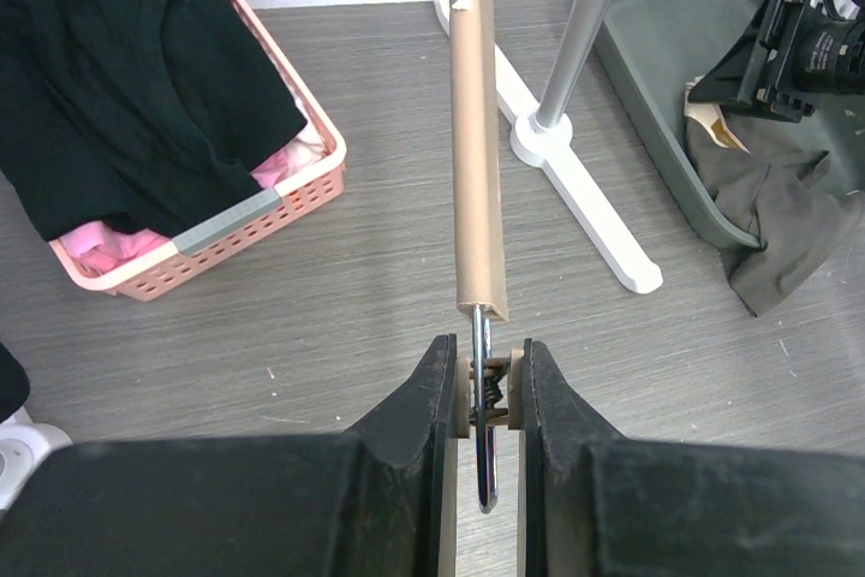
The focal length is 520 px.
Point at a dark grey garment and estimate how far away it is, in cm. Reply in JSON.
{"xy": [799, 219], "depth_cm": 47.0}
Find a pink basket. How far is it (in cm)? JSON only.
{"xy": [262, 215], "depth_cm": 39.5}
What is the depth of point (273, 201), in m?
0.387
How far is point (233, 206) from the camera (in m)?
0.380
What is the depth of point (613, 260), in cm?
49.5
